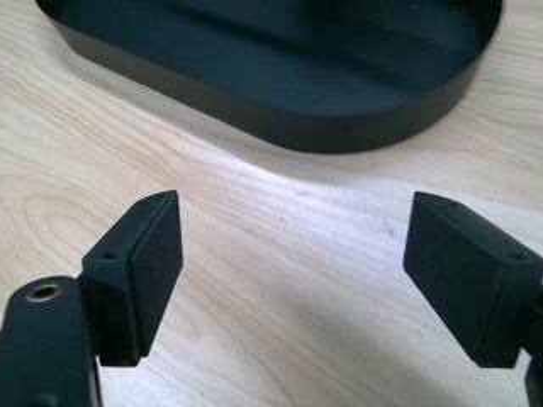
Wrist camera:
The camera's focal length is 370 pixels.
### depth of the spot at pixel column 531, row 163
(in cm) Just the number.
16.4

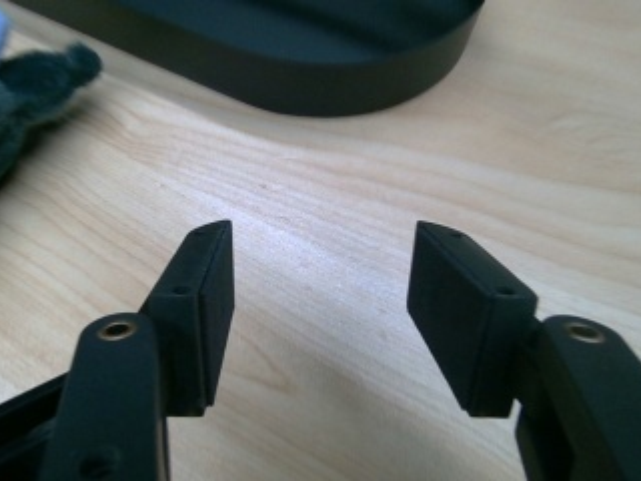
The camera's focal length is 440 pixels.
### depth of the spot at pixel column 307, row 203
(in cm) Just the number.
16.9

